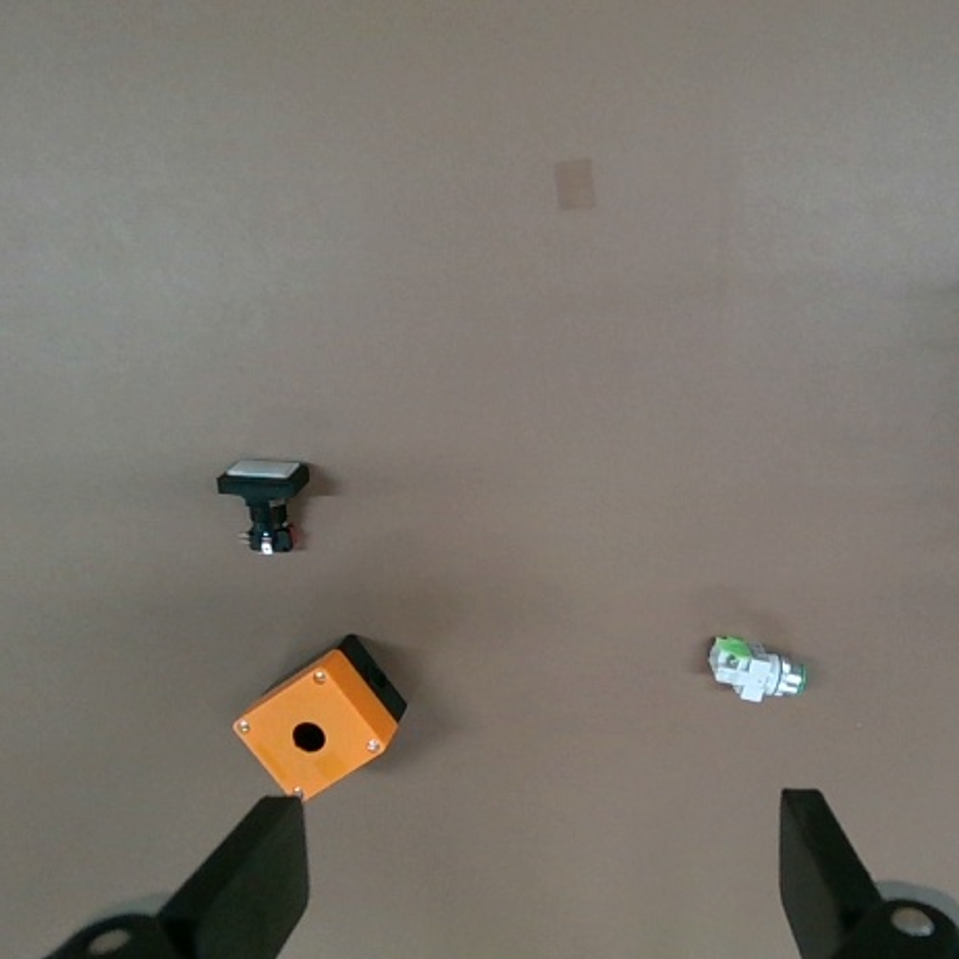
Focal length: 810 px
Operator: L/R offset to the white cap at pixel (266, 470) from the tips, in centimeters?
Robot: 21 centimeters left
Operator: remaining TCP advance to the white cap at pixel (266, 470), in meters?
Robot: About 0.38 meters
